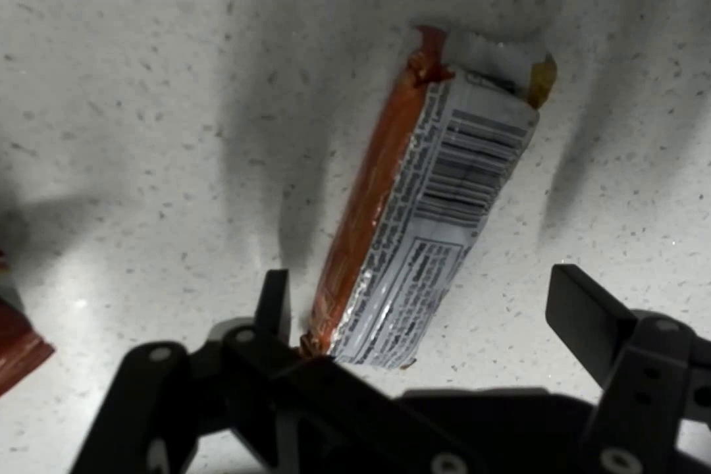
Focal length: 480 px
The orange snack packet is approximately 42 mm in width.
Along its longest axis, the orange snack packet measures 109 mm.
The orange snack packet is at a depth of 138 mm.
